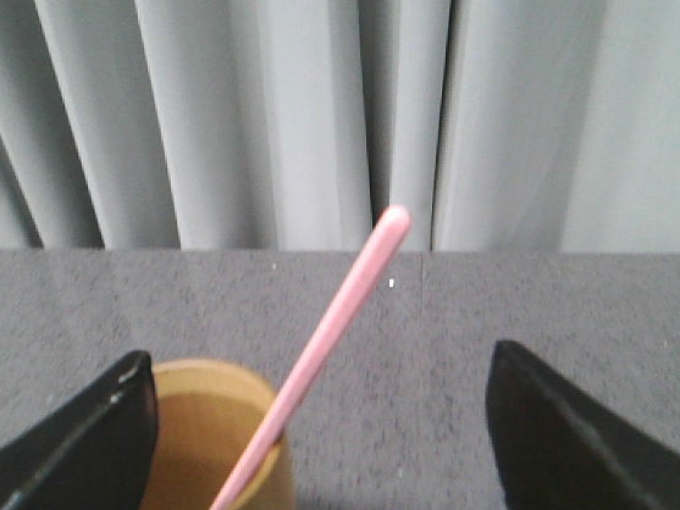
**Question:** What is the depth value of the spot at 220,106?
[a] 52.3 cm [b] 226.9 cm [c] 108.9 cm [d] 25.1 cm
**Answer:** a

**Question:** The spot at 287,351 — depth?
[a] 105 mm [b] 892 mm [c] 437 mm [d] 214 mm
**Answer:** c

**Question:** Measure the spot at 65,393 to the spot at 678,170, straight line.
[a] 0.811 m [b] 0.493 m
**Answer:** b

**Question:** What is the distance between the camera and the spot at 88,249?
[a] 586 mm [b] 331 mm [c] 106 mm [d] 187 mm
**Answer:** a

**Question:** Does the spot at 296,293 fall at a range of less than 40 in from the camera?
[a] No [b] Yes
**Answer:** b

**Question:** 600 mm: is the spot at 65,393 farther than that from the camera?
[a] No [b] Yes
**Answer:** a

